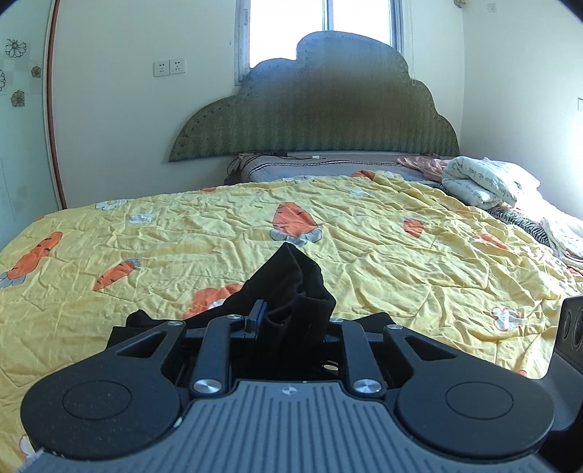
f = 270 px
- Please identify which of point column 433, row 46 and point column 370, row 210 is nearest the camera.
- Point column 370, row 210 is the nearer one.
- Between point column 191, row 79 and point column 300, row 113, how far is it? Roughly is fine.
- That's roughly 0.6 m.
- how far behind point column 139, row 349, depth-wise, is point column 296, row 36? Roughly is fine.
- Looks like 1.2 m.
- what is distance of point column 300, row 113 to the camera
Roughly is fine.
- 1.4 m, roughly.
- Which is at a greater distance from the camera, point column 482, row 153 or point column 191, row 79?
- Point column 482, row 153, it's more distant.
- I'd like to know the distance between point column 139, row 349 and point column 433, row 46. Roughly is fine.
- ~2.4 m
